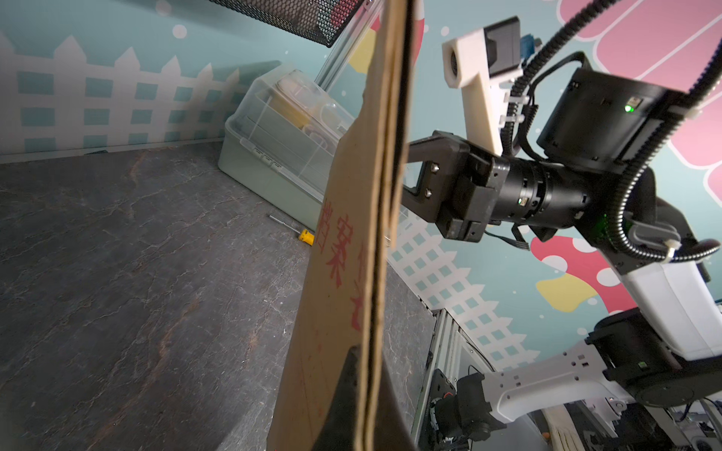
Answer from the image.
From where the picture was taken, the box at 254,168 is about fifty-one centimetres away.
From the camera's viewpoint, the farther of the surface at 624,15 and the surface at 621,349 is the surface at 624,15.
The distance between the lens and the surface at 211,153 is fifty-five centimetres.
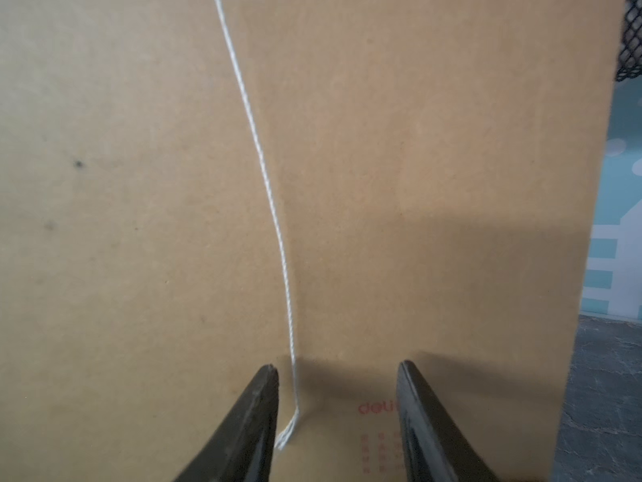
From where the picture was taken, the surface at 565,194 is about nine centimetres away.
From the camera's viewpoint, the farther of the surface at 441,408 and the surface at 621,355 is the surface at 621,355.
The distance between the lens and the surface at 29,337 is eleven centimetres.
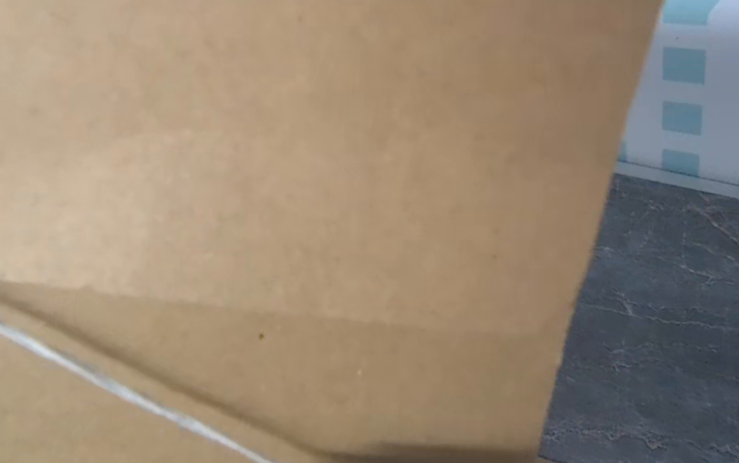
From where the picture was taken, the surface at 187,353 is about nine centimetres away.
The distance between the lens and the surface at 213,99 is seven centimetres.
